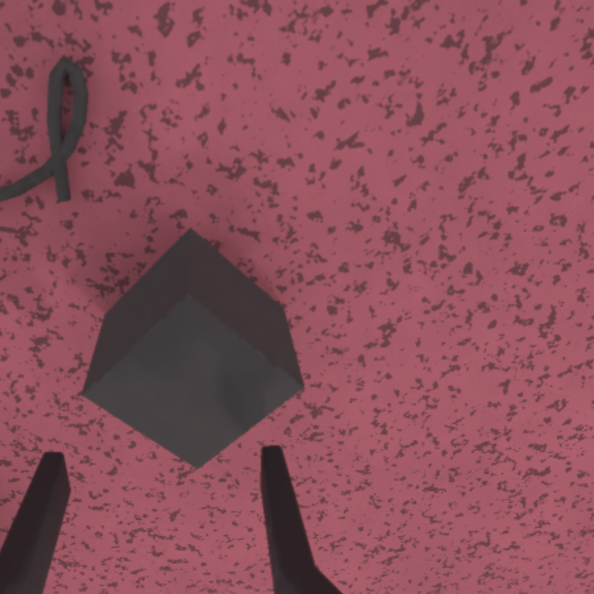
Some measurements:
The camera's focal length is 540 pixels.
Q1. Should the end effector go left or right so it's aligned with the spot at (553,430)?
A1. Right

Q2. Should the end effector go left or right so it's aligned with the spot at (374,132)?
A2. Right

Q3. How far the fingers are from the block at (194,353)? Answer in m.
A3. 0.026 m

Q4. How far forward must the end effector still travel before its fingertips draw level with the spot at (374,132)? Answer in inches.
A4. 1.8 in

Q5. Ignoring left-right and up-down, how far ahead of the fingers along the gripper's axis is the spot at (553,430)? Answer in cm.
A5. 4.9 cm

